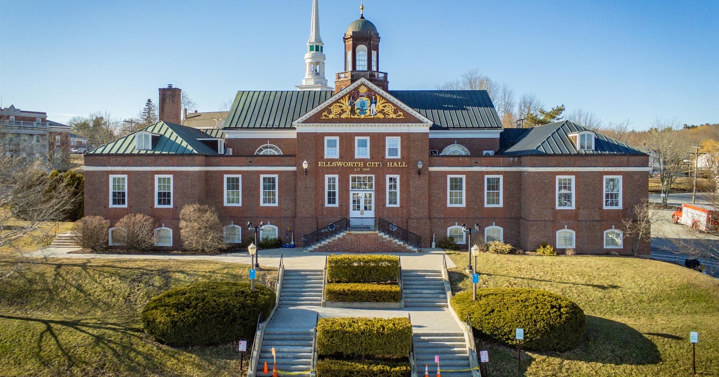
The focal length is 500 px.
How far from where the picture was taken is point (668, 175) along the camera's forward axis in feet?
198

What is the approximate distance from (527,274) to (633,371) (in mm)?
7554

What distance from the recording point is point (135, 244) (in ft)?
95.2

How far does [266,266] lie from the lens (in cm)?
2438

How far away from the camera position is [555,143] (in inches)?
1220

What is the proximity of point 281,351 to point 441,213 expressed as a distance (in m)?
16.5

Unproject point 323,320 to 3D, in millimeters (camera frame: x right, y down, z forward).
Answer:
(-1217, 4510, 17172)

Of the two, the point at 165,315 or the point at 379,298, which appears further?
the point at 379,298

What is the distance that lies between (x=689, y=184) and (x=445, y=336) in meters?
68.7

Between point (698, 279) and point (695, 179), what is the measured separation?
36.5 m

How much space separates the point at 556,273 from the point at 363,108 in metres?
14.3

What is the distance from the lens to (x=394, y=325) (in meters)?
16.5

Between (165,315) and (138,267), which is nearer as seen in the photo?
(165,315)

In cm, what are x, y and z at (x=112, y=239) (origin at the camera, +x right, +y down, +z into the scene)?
(-1473, 302, 2998)

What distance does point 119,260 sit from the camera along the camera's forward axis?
25.6 metres

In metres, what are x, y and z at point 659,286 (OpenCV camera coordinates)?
(13.38, 4.36, 22.41)

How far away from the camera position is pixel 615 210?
29594mm

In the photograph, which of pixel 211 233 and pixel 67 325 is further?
pixel 211 233

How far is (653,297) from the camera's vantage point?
21.7 metres

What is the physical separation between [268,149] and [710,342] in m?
26.7

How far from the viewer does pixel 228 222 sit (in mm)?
31438

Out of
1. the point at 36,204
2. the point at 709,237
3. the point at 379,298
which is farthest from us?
the point at 709,237

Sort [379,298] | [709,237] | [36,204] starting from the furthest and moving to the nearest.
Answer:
[709,237]
[36,204]
[379,298]
